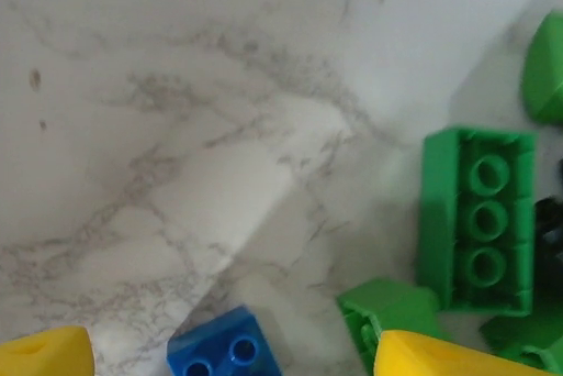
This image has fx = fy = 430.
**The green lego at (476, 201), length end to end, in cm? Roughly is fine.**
around 6cm

